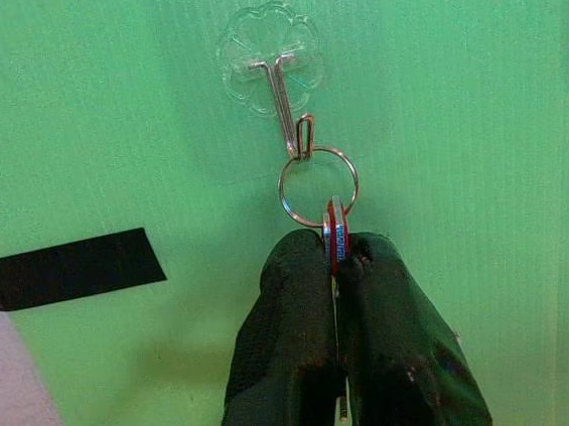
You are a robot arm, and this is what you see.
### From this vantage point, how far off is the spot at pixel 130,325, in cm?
13.6 cm

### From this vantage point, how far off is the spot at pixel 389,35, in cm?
10.6 cm

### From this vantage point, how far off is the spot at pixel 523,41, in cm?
10.5 cm

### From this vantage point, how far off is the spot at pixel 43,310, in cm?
13.4 cm

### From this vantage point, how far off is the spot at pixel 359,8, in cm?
10.4 cm

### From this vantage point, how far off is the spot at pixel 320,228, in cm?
12.1 cm

